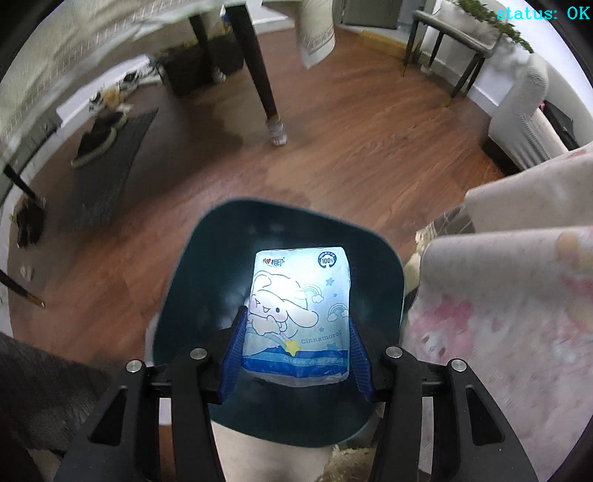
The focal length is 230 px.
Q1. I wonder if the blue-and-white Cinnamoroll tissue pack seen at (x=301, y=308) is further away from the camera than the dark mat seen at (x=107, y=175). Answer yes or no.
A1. No

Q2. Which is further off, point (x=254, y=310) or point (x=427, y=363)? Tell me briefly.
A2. Seen from the camera, of point (x=254, y=310) and point (x=427, y=363) the further one is point (x=254, y=310).

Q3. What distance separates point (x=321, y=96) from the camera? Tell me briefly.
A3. The z-distance from the camera to point (x=321, y=96) is 0.725 m.

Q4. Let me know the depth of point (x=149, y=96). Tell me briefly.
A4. The camera sees point (x=149, y=96) at a depth of 0.764 m.

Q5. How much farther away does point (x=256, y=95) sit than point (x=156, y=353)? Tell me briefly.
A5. From the viewpoint, point (x=256, y=95) is farther than point (x=156, y=353) by approximately 0.544 m.

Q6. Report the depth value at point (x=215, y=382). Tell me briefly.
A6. Relative to the camera, point (x=215, y=382) sits at a depth of 0.063 m.

